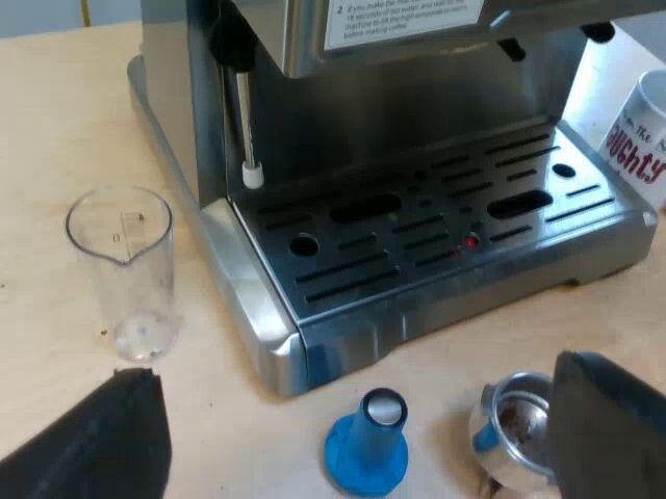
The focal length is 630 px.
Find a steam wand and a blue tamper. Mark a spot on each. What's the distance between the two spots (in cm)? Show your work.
Steam wand: at (247, 125), depth: about 36.5 cm
Blue tamper: at (369, 445), depth: about 33.7 cm
Offset in the image plane: about 19.0 cm
Depth offset = 36.5 - 33.7 = 2.8 cm
Distance = sqrt(offset in the image plane^2 + depth offset^2) = sqrt(19.0^2 + 2.8^2) = 19.2 cm
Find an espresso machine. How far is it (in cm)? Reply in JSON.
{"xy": [415, 134], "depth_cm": 46.7}
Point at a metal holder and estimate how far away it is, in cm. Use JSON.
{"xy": [517, 428], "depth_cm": 35.9}
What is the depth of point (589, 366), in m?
0.106
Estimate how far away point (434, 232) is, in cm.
43.2
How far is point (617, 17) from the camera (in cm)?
29.4
